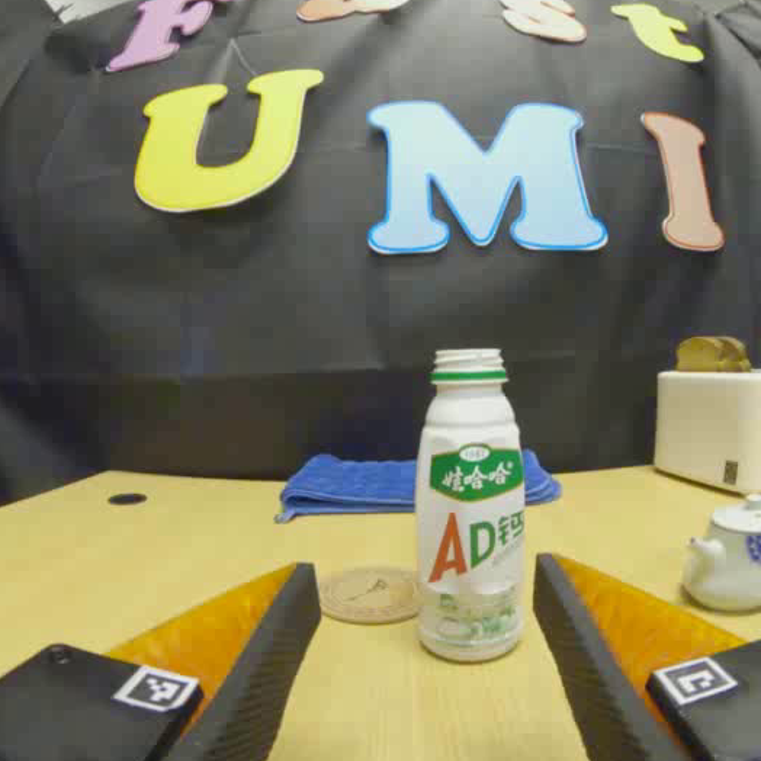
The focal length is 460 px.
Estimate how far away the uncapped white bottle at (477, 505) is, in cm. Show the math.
Physical span ≈ 6.0 cm
Edge pixels: (414, 505), (526, 506)
Span in pixels = sqrt((526 - 414)^2 + (506 - 505)^2) = 112 px
Depth = focal length * physical span / span in pixels = 460 * 6.0 / 112 = 24.6 cm
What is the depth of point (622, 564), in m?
0.348
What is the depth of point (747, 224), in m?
0.683
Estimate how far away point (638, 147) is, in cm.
67.5
